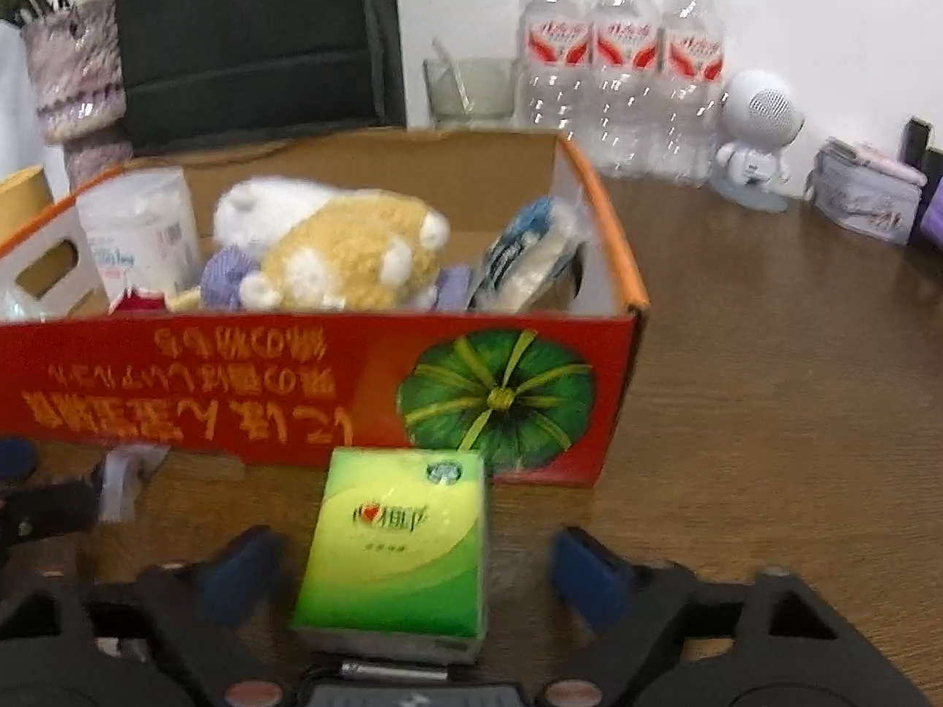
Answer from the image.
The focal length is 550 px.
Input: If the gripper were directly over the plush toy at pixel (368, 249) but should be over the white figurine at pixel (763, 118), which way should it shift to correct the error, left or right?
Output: Right.
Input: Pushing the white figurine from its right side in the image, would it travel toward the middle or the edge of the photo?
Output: The middle.
